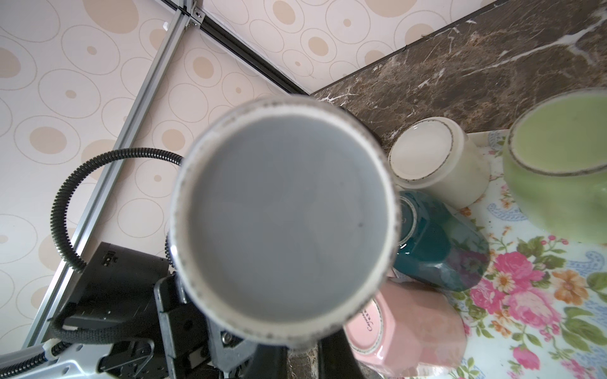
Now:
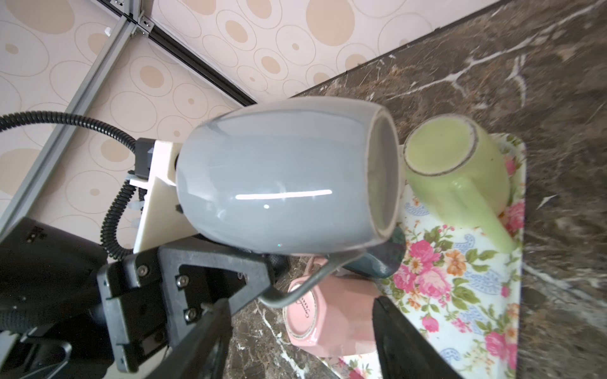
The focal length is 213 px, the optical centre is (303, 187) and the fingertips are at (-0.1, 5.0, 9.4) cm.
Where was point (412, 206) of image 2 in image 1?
[500, 209]
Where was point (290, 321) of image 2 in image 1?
[350, 334]
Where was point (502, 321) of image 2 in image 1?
out of view
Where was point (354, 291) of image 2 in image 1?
[424, 307]
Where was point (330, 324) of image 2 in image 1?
[399, 343]
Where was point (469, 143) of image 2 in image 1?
out of view
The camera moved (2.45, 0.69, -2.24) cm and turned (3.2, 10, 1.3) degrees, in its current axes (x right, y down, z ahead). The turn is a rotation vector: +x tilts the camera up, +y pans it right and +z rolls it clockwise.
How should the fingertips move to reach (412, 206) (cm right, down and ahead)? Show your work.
In image 1: (500, 209)
Lens distortion: small
Corrected for the turn = (500, 209) rotated by (-3.2, -10, -1.3) degrees = (442, 214)
Disparity in x = 442 - 412 = 30 px
Pixels from centre = 442 - 303 = 139 px
Depth = (focal length · move right - pixels from centre · move ahead) / disparity = (213 · 2.45 - 139 · (-2.24)) / 30 = (521.85 - (-311.36)) / 30 = 833.21 / 30 = 27.8 cm
Right of the camera ≈ 14.3 cm
Down from the camera ≈ 2.3 cm
Offset = (right, down, depth) - fingertips = (14.3, 2.3, 27.8) - (-0.1, 5.0, 9.4) = (14.4, -2.7, 18.4) cm
Would closing now pinch that exact spot? no
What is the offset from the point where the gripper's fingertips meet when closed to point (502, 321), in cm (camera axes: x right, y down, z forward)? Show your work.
In image 1: out of view, so can't triangulate
Estimated depth ≈ 18.9 cm
Right of the camera ≈ 17.8 cm
Down from the camera ≈ 11.2 cm
Offset = (right, down, depth) - fingertips = (17.8, 11.2, 18.9) - (-0.1, 5.0, 9.4) = (17.9, 6.2, 9.5) cm
Would closing now pinch that exact spot? no
